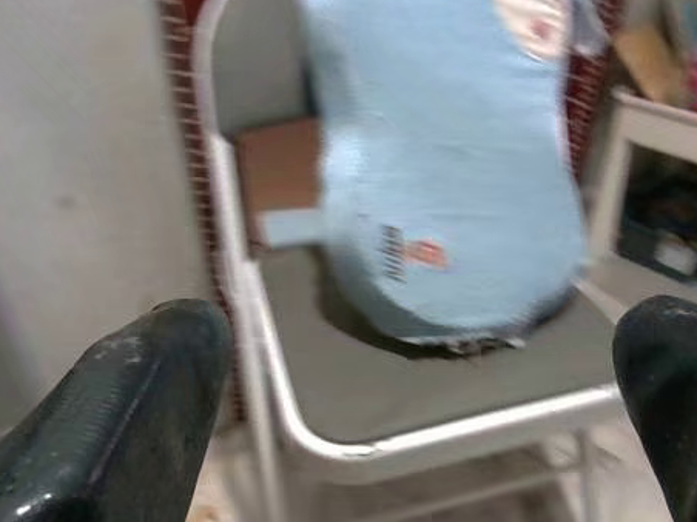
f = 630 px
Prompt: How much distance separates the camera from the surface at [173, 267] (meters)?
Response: about 0.900 meters

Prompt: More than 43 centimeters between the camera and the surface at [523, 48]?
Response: yep

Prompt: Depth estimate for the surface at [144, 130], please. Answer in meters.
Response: about 0.805 meters

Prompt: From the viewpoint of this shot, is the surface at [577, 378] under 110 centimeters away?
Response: yep

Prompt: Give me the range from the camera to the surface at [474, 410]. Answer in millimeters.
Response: about 606 millimeters

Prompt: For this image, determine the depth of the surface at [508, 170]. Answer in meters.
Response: about 0.685 meters

